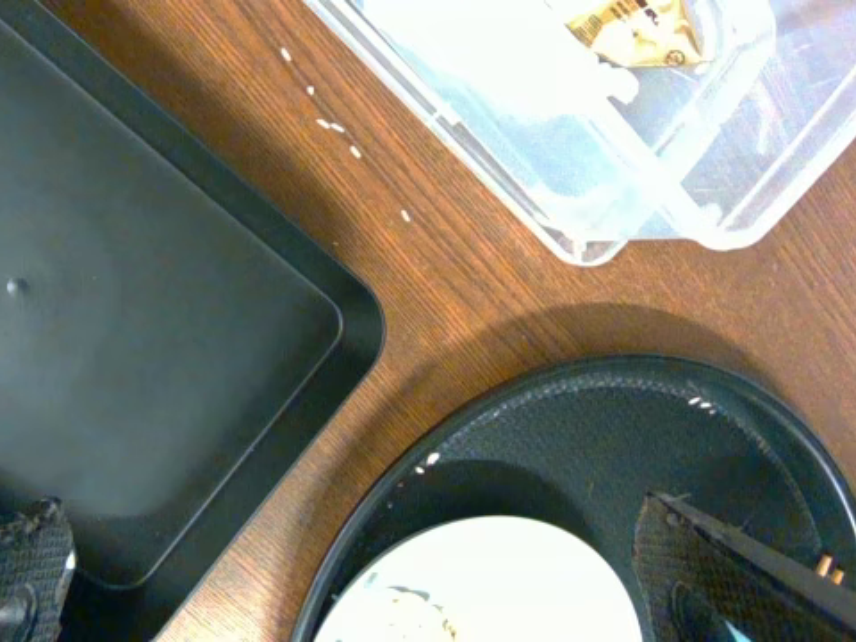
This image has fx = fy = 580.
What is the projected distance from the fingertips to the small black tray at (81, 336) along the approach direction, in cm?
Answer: about 15.3 cm
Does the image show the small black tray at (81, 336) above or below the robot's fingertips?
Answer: above
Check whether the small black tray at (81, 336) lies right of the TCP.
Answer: no
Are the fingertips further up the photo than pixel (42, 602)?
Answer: yes
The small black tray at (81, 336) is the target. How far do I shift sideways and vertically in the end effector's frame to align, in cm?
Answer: left: 12.1 cm, down: 4.5 cm
